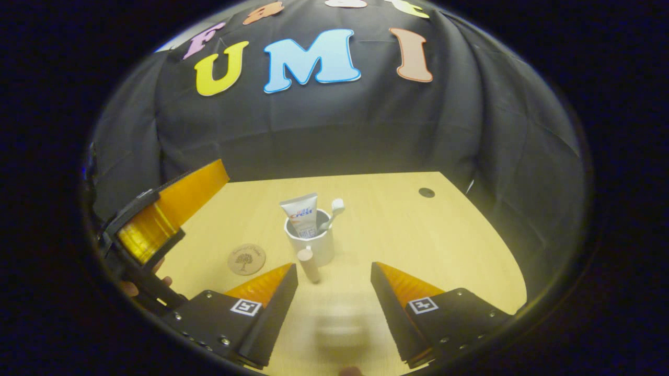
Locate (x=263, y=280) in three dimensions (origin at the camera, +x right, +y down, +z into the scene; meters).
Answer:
(-0.055, 0.076, 0.103)

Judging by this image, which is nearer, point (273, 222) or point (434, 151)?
point (273, 222)

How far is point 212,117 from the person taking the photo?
0.51m

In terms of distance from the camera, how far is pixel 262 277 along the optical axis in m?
0.11

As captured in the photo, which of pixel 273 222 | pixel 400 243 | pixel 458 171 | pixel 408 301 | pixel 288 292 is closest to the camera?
pixel 408 301

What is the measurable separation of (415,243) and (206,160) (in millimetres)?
881

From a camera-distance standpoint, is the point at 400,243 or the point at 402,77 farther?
the point at 402,77

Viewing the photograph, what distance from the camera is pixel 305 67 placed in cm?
42.3

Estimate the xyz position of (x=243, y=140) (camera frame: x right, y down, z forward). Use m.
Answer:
(-0.367, -0.240, 0.576)

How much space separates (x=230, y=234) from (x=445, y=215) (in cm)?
54.7

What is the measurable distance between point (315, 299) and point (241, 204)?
15.26 inches

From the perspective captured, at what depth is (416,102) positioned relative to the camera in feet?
1.55

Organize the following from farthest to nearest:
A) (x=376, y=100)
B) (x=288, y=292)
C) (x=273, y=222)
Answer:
(x=376, y=100) → (x=273, y=222) → (x=288, y=292)

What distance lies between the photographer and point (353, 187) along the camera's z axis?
524mm

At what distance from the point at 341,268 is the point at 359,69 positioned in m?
0.65

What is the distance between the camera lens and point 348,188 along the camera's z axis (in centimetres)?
51.9

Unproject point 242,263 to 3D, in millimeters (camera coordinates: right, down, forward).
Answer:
(-187, 162, 273)

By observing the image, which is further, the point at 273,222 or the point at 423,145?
the point at 423,145

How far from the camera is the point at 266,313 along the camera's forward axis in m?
0.06

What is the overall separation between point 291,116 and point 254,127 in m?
0.16

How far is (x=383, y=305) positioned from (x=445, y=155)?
69.6cm

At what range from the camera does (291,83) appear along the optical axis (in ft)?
1.51

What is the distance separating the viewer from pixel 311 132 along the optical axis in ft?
1.84
